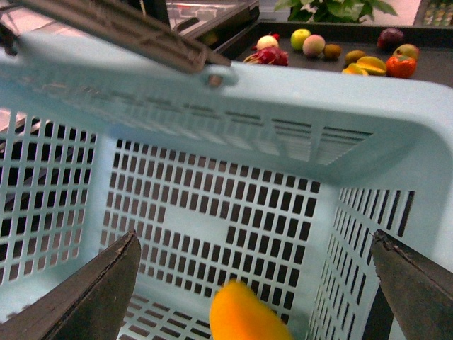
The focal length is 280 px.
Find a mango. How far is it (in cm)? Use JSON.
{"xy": [373, 65], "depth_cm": 97.9}
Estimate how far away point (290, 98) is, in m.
0.132
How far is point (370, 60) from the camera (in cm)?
98.9
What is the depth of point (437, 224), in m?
0.116
